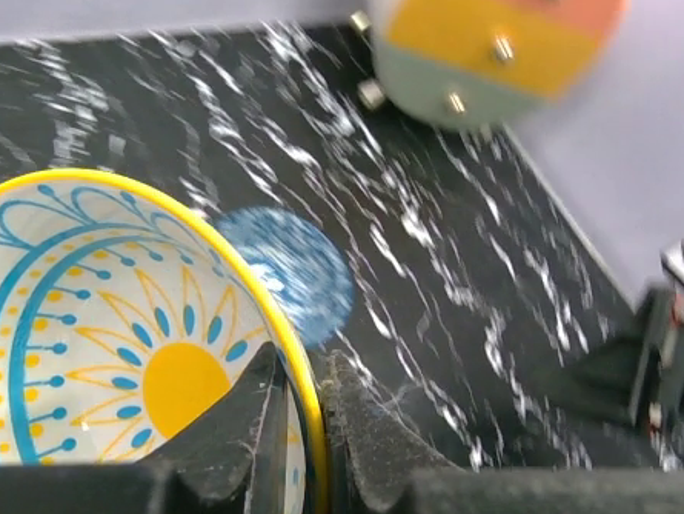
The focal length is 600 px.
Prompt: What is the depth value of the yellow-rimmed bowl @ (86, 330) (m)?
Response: Roughly 0.170 meters from the viewpoint.

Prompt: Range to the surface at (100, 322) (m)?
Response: Maybe 0.169 meters.

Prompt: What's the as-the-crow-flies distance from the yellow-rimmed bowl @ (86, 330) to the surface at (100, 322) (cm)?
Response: It comes to 0.5 centimeters.

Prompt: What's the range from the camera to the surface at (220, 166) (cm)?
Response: Depth: 55.0 centimeters.

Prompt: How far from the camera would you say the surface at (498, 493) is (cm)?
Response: Somewhere near 3.3 centimeters.

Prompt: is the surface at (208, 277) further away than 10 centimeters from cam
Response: Yes.

